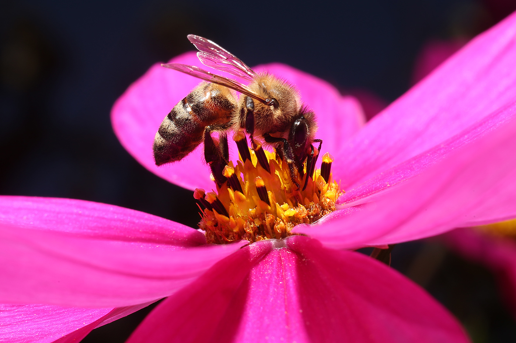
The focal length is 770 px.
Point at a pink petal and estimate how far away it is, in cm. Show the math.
Pixel: (175, 85)
Edges: (113, 123), (359, 106)
Apparent size = sqrt((359 - 113)**2 + (123 - 106)**2) = 247 px
Physical size ~ 2.3 cm
Distance = focal length * physical size / apparent size = 770 * 2.3 / 247 = 7.2 cm
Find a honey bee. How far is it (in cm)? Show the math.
Pixel: (236, 113)
Edges: (174, 106), (315, 130)
Apparent size = sqrt((315 - 174)**2 + (130 - 106)**2) = 143 px
Physical size ~ 1.0 cm
Distance = focal length * physical size / apparent size = 770 * 1.0 / 143 = 5.4 cm
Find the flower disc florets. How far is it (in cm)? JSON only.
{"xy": [264, 198], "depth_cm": 5.4}
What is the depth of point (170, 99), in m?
0.071
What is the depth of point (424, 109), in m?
0.064
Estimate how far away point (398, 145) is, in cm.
6.4
